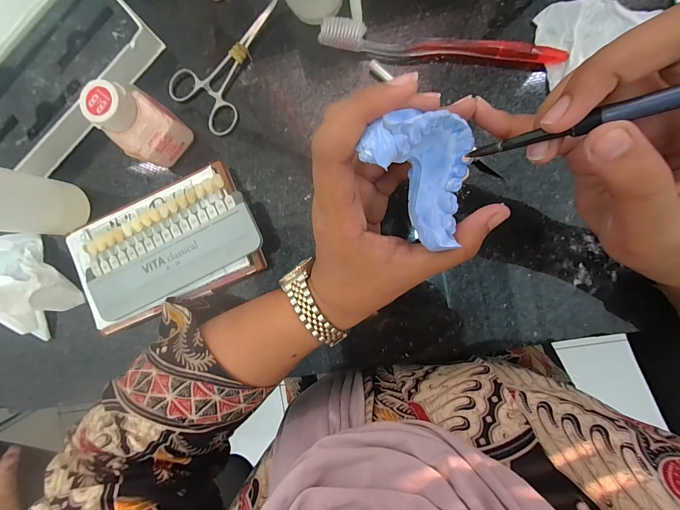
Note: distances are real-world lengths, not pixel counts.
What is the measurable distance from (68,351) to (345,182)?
32.1cm

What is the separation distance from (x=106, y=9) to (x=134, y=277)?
224 millimetres

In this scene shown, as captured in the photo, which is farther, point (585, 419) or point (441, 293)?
point (441, 293)

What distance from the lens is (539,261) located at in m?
0.240

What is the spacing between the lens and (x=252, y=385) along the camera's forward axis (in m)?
0.206

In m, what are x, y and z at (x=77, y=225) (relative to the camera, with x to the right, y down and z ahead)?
(-0.232, -0.026, 0.272)

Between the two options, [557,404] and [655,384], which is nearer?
[557,404]

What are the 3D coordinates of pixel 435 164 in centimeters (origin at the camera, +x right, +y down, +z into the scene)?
(4.8, -4.6, 15.7)

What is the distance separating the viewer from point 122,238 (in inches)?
9.90

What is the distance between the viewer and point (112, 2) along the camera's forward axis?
0.837 feet

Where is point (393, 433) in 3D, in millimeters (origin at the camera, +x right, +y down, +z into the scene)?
(32, 109, 188)

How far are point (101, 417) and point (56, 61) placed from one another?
0.958 feet

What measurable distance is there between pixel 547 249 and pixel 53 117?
426 millimetres

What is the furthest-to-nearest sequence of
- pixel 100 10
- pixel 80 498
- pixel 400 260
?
pixel 100 10 → pixel 80 498 → pixel 400 260

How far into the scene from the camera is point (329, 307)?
7.47 inches

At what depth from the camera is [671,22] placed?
0.099m

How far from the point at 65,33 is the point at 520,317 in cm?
44.5

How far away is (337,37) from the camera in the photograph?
0.249 m

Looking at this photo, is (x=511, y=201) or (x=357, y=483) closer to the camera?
(x=357, y=483)

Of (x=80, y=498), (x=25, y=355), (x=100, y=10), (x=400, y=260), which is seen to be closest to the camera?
(x=400, y=260)

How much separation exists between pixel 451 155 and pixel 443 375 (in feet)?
0.510

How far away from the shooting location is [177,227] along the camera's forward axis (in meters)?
0.250

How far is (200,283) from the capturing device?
25.1cm
